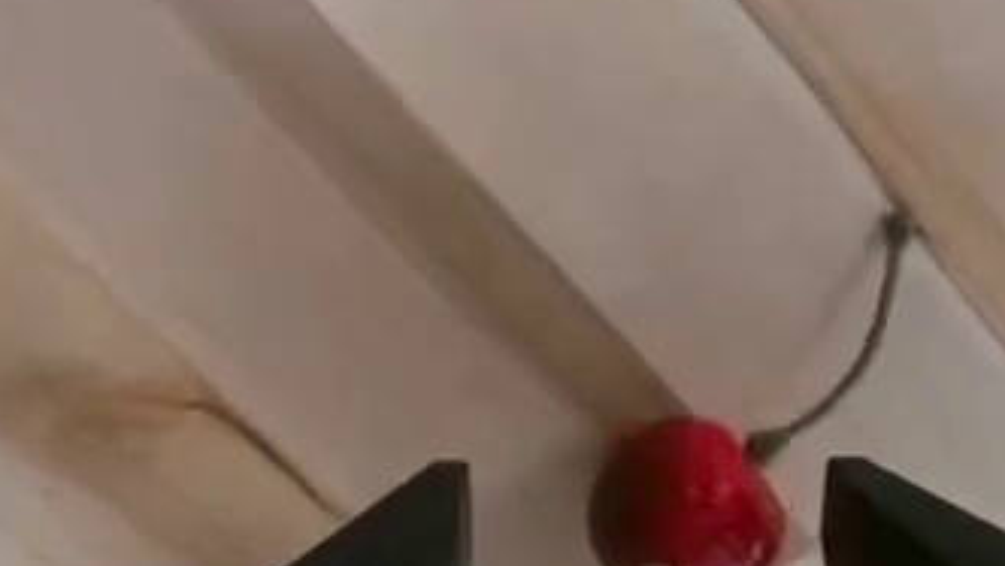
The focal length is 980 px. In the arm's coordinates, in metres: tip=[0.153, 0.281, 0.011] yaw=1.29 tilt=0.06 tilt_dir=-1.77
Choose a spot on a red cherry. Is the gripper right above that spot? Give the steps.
Red cherry: at (685, 513)
Going straight down, the gripper lands at: (655, 444)
Gap right in the picture ≈ 0.004 m
Gap up in the picture ≈ -0.006 m
Picture right, in the arm's axes = (cos(yaw), sin(yaw)) = (cos(1.29), sin(1.29)) = (0.277, 0.961)
Picture up, in the arm's axes = (-sin(yaw), cos(yaw)) = (-0.961, 0.277)
Move = gap right × picture right + gap up × picture up = 0.004 × (0.277, 0.961) + (-0.006) × (-0.961, 0.277) = (0.007, 0.002) m
New position = tip + move = (0.153, 0.281) + (0.007, 0.002) = (0.160, 0.283) m
Length of the move = √(0.007² + 0.002²) = 0.007 m
Lined up (within 0.02 m)? 0.007 < 0.02, so yes
